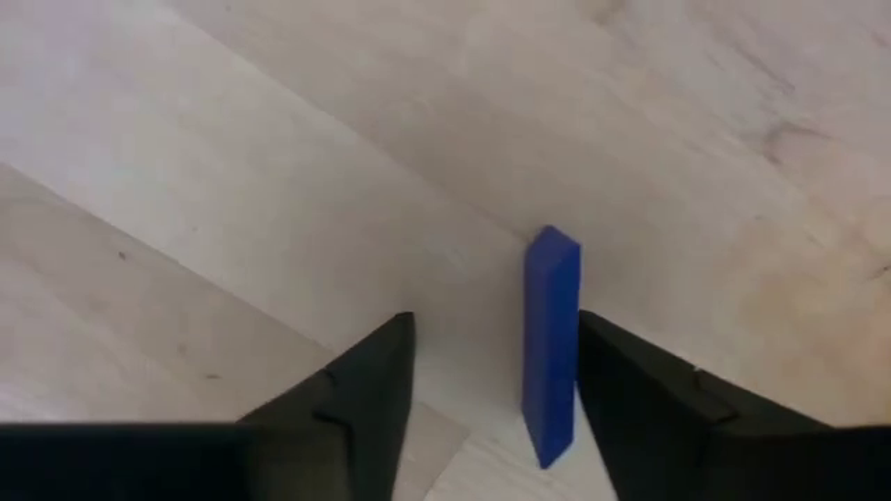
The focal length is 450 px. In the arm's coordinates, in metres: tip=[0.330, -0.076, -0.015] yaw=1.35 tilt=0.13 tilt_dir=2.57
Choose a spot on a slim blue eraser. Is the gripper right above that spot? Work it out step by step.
Slim blue eraser: pixel (550, 341)
Spot straight below the gripper: (492, 329)
Error right in the picture ~ 0.009 m
Error up in the picture ~ 0.005 m, after correcting for the viewing angle (in raw pixels, the point is below the landing spot)
Picture right, in the arm's axes = (cos(yaw), sin(yaw)) = (cos(1.35), sin(1.35)) = (0.219, 0.976)
Picture up, in the arm's axes = (-sin(yaw), cos(yaw)) = (-0.976, 0.219)
Move = error right * picture right + error up * picture up = 0.009 * (0.219, 0.976) + 0.005 * (-0.976, 0.219) = (-0.003, 0.010) m
Target = tip + move = (0.330, -0.076) + (-0.003, 0.010) = (0.327, -0.066) m
Length of the move = sqrt((-0.003)**2 + 0.010**2) = 0.010 m
Lined up (within 0.02 m)? 0.010 < 0.02, so yes
